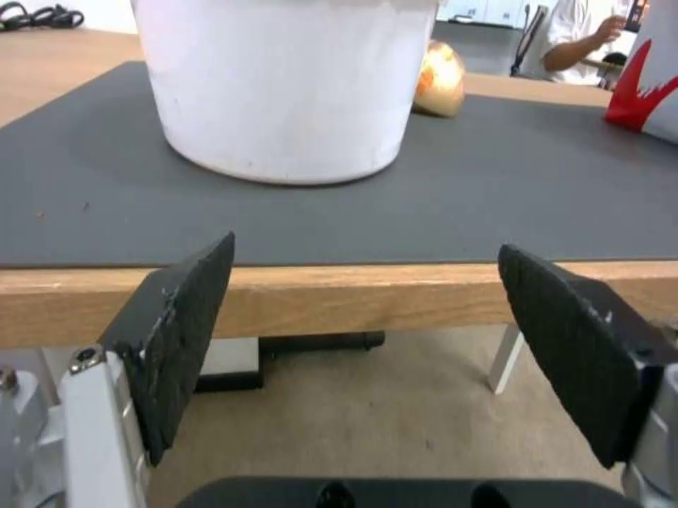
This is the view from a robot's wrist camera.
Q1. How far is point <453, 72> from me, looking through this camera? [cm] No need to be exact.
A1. 40 centimeters

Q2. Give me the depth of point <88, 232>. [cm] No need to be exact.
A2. 17 centimeters

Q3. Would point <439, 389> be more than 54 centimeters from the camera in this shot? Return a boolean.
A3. true

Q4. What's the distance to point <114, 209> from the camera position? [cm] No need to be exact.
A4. 19 centimeters

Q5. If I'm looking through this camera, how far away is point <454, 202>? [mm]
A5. 243 millimeters

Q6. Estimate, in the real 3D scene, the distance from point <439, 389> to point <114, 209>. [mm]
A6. 1189 millimeters

